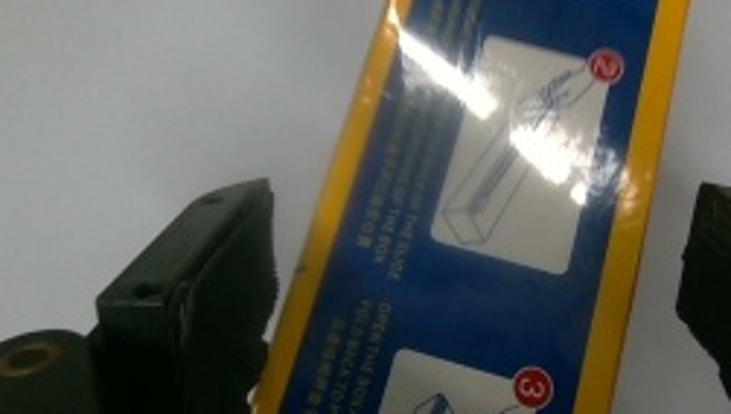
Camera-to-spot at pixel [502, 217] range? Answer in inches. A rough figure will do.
About 4 inches.

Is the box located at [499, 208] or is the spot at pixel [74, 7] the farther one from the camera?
The spot at pixel [74, 7].

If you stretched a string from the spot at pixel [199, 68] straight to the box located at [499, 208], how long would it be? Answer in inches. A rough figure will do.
About 4 inches.

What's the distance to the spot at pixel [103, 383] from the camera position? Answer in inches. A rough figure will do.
About 3 inches.

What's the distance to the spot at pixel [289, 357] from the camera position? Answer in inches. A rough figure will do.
About 3 inches.

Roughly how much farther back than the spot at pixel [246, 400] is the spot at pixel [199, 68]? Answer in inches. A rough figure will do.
About 3 inches.

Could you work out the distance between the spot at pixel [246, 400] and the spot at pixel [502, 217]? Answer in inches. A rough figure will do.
About 2 inches.

